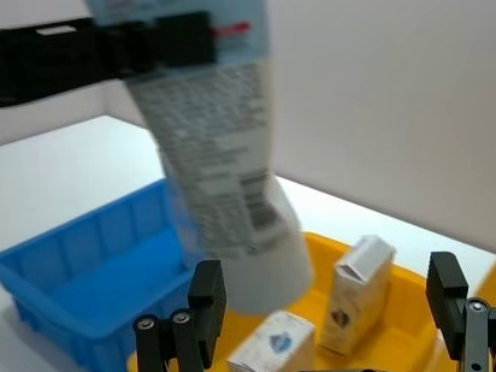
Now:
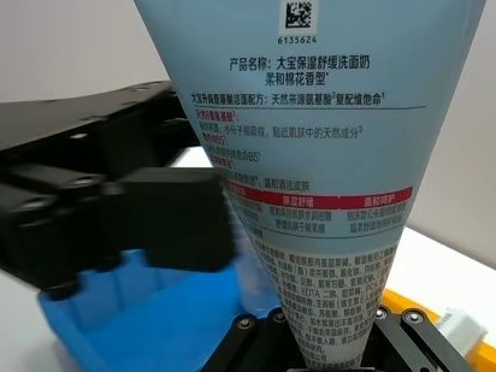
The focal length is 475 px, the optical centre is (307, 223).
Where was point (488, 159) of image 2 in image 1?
[392, 124]
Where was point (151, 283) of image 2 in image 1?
[96, 254]
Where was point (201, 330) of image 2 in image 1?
[148, 290]
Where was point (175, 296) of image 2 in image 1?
[120, 264]
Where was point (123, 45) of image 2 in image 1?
hidden
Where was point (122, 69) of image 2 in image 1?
hidden
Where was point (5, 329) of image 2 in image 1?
out of view
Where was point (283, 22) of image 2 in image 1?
out of view
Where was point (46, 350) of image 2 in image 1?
out of view
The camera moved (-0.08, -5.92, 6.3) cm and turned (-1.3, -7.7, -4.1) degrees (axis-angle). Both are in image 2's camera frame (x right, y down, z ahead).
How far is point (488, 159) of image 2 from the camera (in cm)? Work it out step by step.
In image 1: (392, 124)
Lens distortion: small
With the camera's turn undone = (392, 124) rotated by (1.3, 7.7, 4.1) degrees = (468, 118)
Shift in y = 118 - 159 = -41 px
Pixels from centre = 118 - 223 = -105 px
Depth = (focal length * move down - pixels from centre * move ahead) / shift = (475 * (-5.92) - (-105) * 6.3) / (-41) = (-2812 - (-661.5)) / (-41) = -2150.5 / (-41) = 52.5 cm
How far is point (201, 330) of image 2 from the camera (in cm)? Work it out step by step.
In image 1: (148, 290)
Lens distortion: small
With the camera's turn undone = (148, 290) rotated by (1.3, 7.7, 4.1) degrees = (213, 268)
Shift in y = 268 - 330 = -62 px
Pixels from centre = 268 - 223 = 45 px
Depth = (focal length * move down - pixels from centre * move ahead) / shift = (475 * (-5.92) - 45 * 6.3) / (-62) = (-2812 - 283.5) / (-62) = -3095.5 / (-62) = 49.9 cm
